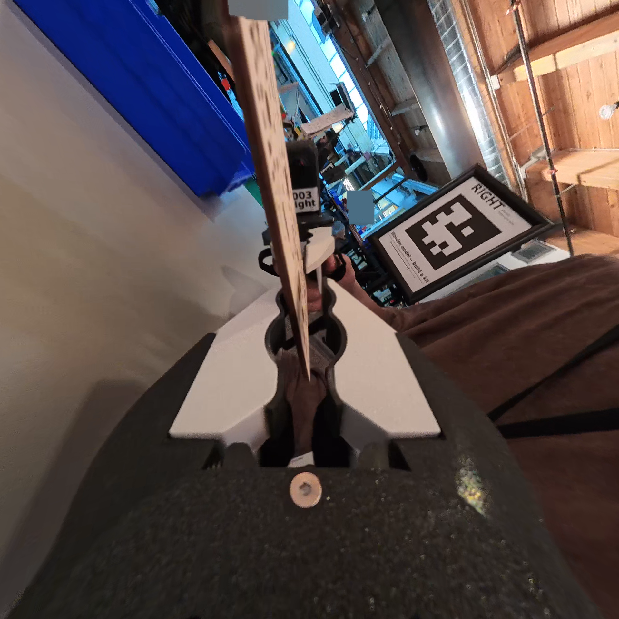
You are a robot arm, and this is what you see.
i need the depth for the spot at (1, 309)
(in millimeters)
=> 131 millimeters.
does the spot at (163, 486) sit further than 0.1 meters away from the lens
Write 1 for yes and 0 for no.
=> 0
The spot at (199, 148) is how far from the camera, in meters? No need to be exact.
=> 0.36 meters.
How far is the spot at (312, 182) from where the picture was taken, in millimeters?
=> 304 millimeters.
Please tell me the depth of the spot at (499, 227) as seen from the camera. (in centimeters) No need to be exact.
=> 56 centimeters.
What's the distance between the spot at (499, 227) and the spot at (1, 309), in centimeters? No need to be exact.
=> 73 centimeters.
